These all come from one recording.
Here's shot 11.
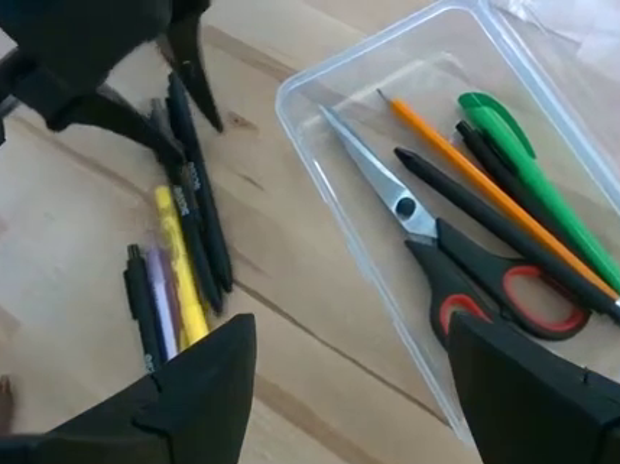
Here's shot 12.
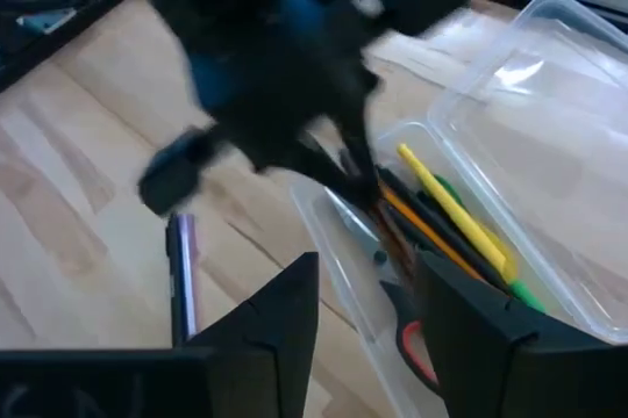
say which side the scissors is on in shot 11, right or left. right
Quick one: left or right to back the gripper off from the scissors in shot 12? left
